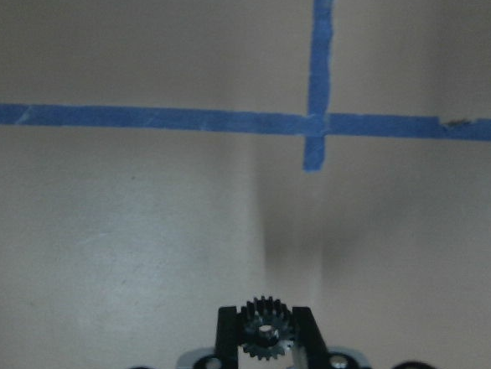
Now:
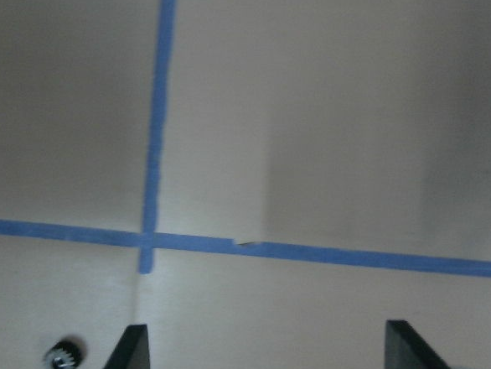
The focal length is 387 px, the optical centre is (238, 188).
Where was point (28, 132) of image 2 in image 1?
out of view
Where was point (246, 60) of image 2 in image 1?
out of view
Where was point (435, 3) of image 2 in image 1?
out of view
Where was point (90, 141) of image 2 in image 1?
out of view
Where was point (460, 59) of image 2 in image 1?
out of view
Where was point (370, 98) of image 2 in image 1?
out of view
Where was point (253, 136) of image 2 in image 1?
out of view
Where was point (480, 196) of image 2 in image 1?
out of view
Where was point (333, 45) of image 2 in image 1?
out of view
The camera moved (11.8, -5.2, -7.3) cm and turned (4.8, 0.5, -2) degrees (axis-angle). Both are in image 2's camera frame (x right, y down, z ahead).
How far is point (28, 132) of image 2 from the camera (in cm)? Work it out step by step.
In image 1: out of view, so can't triangulate
Depth by eye: about 25.0 cm
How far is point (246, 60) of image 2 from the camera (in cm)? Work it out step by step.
In image 1: out of view, so can't triangulate
Depth by eye: about 23.9 cm
